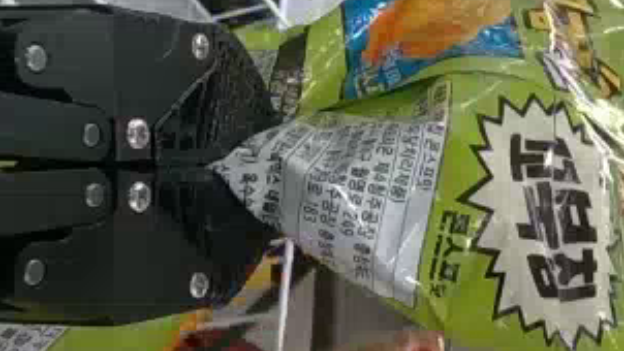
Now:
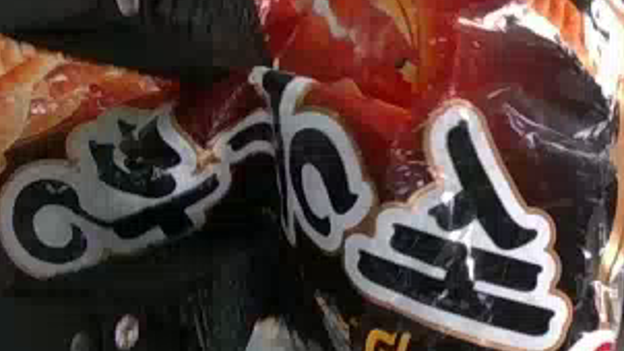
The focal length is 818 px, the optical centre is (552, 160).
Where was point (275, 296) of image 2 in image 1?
moved
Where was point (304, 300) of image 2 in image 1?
moved
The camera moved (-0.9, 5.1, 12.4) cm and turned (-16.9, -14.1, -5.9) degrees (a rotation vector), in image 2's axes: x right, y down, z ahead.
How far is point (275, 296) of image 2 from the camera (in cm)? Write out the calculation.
Match in image 1: it moved, so can't triangulate
Depth ≈ 16.5 cm
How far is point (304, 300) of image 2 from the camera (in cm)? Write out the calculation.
Match in image 1: it moved, so can't triangulate
Depth ≈ 15.9 cm
